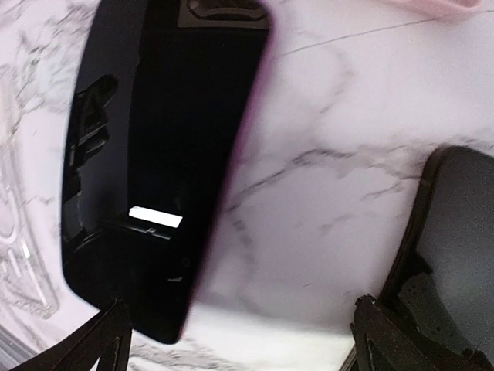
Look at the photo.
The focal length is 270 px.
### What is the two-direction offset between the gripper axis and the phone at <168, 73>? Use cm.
2.6 to the left, 8.5 up

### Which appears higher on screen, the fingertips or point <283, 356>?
the fingertips

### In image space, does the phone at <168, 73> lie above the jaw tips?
yes

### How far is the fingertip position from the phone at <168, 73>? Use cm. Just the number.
9.5

